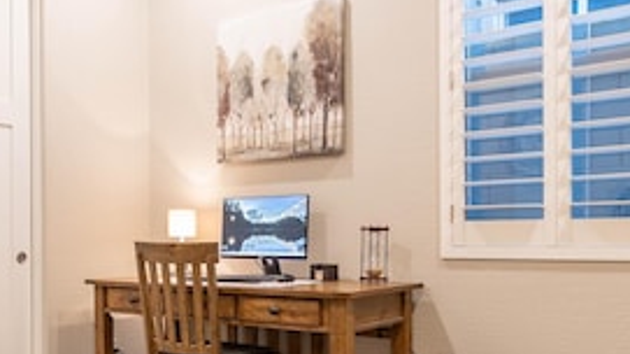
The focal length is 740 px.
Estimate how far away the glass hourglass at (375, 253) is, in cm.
328.7
